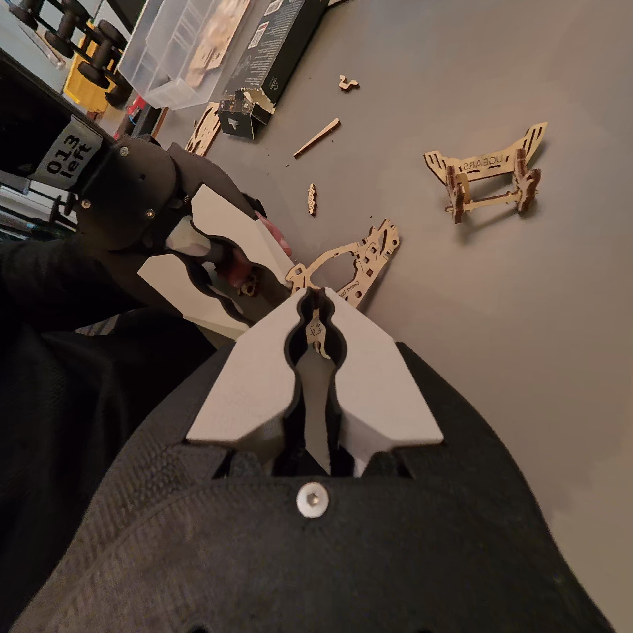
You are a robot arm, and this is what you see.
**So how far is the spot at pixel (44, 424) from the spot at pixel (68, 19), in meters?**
Best guess: 1.341 m.

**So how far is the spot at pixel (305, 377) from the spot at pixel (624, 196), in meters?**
Best guess: 0.190 m.

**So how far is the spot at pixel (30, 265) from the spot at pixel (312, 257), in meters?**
Best guess: 0.290 m.

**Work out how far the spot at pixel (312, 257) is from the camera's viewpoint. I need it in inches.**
I'd say 8.7 in.

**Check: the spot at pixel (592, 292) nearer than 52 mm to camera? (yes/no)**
No

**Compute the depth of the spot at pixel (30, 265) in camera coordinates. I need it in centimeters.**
Around 26.9 cm.

